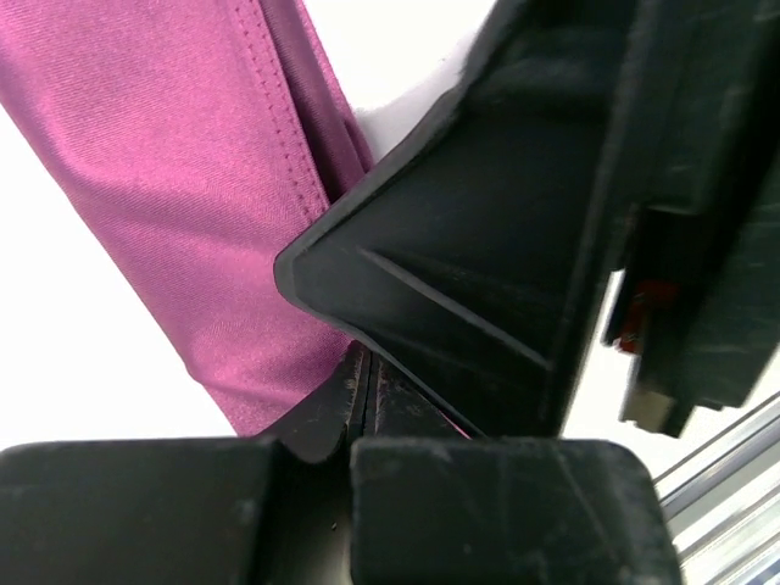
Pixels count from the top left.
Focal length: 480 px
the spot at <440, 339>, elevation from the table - 7.0cm
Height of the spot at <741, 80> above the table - 12.1cm
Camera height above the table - 16.4cm
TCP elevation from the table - 2.4cm
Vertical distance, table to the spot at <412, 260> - 7.0cm
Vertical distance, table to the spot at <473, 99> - 9.1cm
